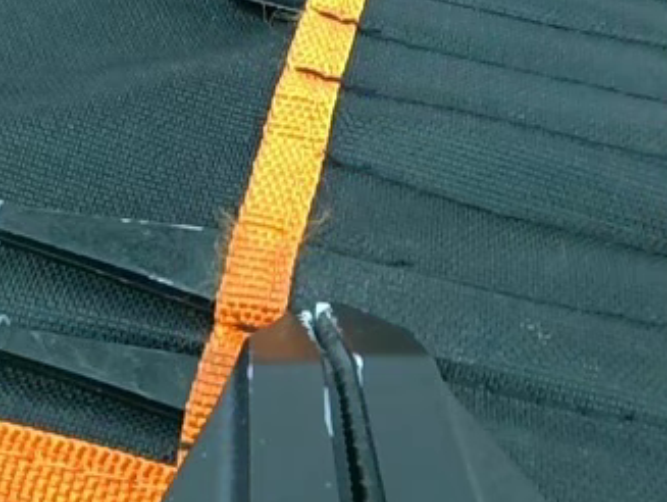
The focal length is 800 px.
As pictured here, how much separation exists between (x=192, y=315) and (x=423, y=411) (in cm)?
4.3

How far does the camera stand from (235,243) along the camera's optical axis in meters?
0.110

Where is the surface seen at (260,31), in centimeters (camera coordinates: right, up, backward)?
(-1.2, 3.6, -13.3)

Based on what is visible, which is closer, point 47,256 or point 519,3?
point 47,256

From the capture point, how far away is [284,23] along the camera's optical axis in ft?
0.437

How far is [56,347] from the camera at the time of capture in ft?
0.323

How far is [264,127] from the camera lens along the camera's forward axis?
125 millimetres

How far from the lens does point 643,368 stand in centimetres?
11.1

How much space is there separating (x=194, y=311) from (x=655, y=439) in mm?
61

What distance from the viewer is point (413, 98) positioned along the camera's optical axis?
0.131 metres

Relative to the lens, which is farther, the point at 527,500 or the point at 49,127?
the point at 49,127

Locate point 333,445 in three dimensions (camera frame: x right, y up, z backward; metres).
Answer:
(0.000, -0.016, -0.066)

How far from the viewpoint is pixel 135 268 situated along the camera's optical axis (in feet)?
0.345

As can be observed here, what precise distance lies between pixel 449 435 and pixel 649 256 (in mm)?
67

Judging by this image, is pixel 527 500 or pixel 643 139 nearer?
pixel 527 500

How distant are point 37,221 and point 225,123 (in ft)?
0.113

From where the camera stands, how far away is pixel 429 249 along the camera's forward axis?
11.7 cm

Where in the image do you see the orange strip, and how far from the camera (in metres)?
(290, 164), 0.120 metres
